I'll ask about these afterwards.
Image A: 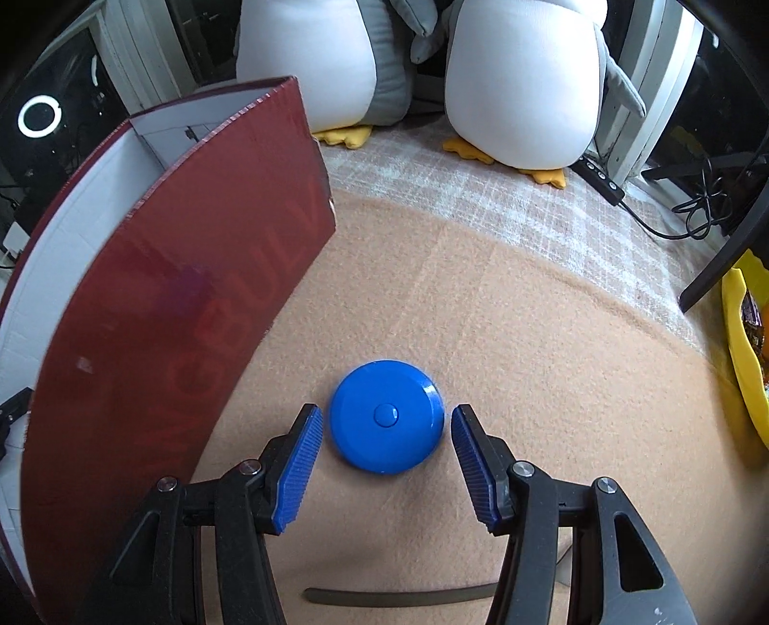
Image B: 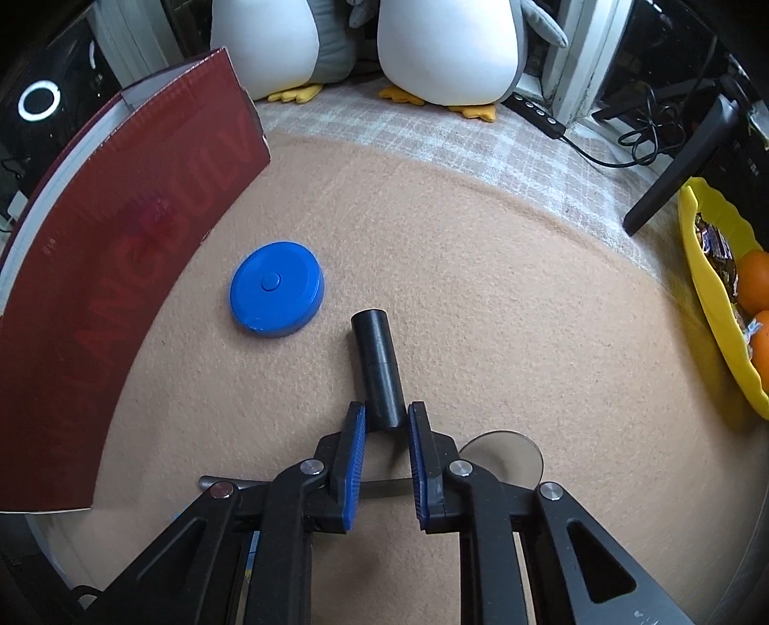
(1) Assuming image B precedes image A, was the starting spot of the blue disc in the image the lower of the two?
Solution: no
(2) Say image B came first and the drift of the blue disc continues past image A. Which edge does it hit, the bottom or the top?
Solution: the bottom
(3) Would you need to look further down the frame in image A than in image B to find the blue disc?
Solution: yes
